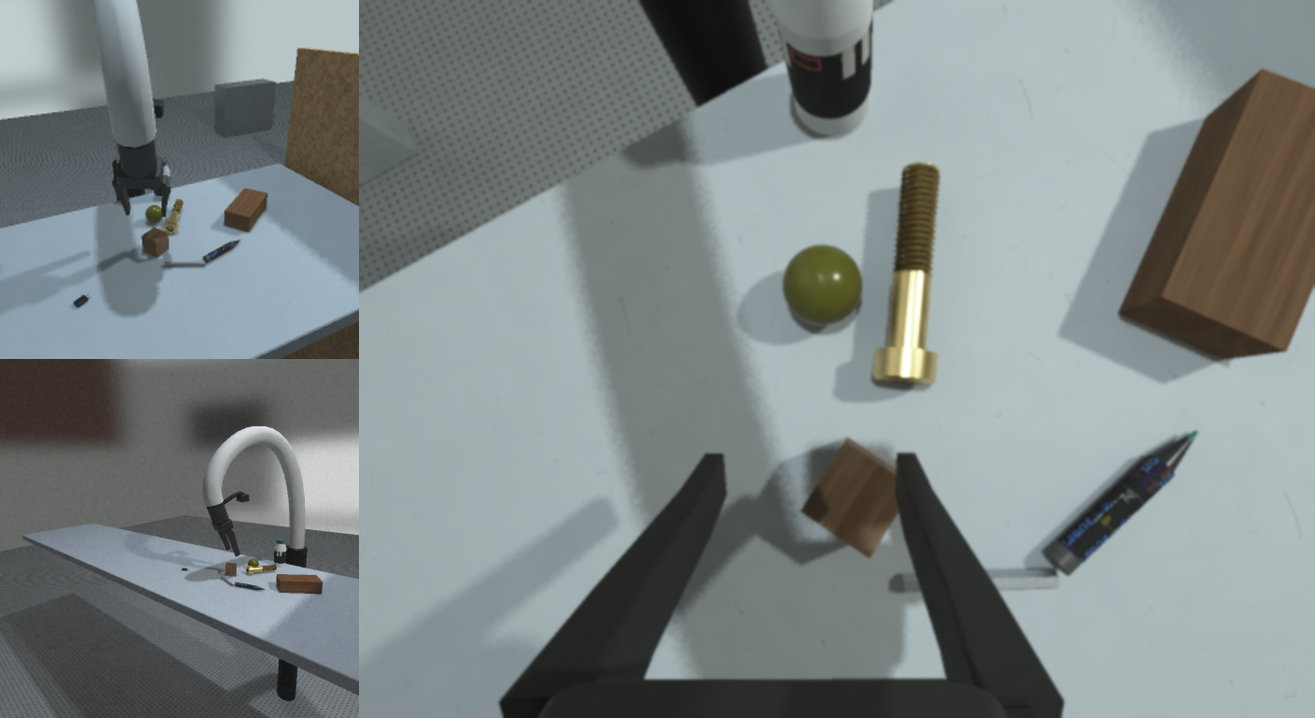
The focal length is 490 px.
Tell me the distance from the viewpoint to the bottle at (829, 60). ~212 millimetres
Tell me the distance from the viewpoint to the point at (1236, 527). ~238 millimetres
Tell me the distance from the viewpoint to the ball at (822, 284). ~222 millimetres
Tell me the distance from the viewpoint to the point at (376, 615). ~257 millimetres
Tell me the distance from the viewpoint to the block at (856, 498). ~214 millimetres
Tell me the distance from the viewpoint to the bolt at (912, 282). ~234 millimetres
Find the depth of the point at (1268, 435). ~241 millimetres
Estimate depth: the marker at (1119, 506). ~229 millimetres
